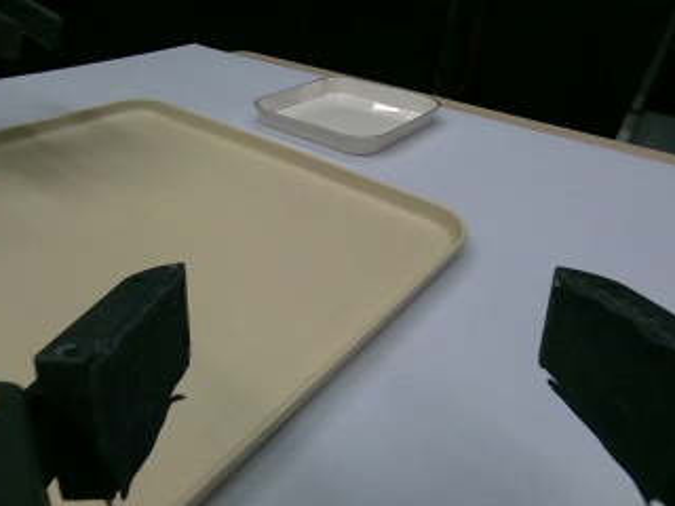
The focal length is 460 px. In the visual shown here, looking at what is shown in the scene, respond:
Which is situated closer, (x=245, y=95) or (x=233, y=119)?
(x=233, y=119)

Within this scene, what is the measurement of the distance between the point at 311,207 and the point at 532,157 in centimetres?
21.8

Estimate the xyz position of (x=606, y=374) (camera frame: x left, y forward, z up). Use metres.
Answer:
(-0.046, 0.081, -0.021)

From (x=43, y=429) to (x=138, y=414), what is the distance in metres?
0.014

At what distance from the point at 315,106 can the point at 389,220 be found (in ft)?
0.787

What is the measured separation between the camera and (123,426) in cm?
6.8

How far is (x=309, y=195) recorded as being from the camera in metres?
0.335

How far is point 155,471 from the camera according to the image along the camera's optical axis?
0.545 feet

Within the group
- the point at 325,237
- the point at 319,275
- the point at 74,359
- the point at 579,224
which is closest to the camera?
the point at 74,359

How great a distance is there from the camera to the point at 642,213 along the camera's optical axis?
0.342 meters

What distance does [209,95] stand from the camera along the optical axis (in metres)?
0.512

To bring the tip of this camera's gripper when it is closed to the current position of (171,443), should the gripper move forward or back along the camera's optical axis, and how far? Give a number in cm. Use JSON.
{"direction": "forward", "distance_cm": 6.3}

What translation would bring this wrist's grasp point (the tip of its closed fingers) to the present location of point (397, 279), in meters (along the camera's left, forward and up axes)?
(-0.030, 0.151, -0.009)

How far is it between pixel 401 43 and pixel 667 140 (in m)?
0.946

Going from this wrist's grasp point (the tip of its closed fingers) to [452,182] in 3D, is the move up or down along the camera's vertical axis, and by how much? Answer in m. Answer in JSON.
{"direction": "up", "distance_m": 0.063}

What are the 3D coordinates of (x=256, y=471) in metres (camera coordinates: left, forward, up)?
(0.031, 0.174, -0.084)

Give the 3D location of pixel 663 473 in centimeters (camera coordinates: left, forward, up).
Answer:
(-4.9, 7.0, -3.3)

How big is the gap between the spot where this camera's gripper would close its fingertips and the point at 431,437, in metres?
0.108

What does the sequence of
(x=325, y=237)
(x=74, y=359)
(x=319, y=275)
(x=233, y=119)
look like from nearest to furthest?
(x=74, y=359)
(x=319, y=275)
(x=325, y=237)
(x=233, y=119)

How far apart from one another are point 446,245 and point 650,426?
0.729ft

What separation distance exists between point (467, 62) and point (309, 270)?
1.786 meters

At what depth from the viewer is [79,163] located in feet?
1.187

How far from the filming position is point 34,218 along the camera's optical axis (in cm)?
29.8

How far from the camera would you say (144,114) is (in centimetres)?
45.6

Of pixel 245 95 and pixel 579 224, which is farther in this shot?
pixel 245 95

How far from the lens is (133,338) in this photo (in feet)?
0.232

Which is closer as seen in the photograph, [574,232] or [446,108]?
[574,232]
